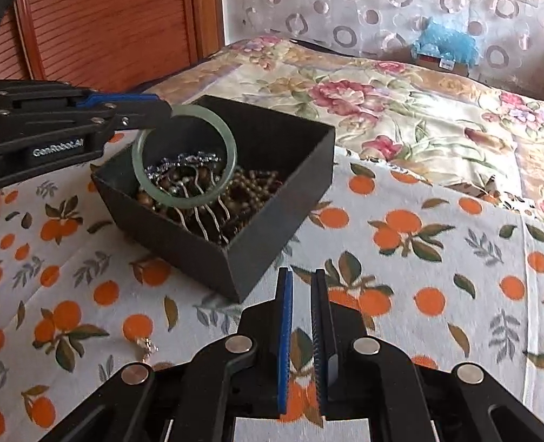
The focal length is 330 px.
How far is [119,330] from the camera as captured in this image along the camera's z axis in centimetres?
18.8

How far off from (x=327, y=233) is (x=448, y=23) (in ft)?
6.22

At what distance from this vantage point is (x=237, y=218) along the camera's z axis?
22.7 centimetres

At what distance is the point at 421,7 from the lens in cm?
145.3

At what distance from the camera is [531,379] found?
0.450ft

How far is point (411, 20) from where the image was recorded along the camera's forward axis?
60.45 inches

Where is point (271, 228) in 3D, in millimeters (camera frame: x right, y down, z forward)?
(0, 4, 191)

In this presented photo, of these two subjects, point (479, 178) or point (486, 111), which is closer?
point (479, 178)

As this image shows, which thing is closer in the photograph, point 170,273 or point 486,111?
point 170,273

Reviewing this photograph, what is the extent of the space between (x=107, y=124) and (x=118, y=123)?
0.81 inches

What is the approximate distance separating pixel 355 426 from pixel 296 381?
4.0cm

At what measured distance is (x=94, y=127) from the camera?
5.11 inches

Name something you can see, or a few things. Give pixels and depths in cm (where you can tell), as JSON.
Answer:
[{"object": "box", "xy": [280, 227], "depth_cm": 20.3}, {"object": "small earring", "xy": [146, 346], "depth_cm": 18.1}, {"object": "orange-print cloth", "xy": [465, 276], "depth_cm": 19.6}, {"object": "floral quilt", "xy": [411, 114], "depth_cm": 90.0}, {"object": "bangle", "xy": [187, 201]}]

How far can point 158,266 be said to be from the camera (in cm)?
22.2

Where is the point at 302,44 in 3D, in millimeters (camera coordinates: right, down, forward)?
(122, -768, 1303)

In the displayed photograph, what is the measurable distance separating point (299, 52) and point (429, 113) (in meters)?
0.63

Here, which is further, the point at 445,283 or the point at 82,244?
the point at 82,244

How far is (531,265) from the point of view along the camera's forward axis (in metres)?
0.19
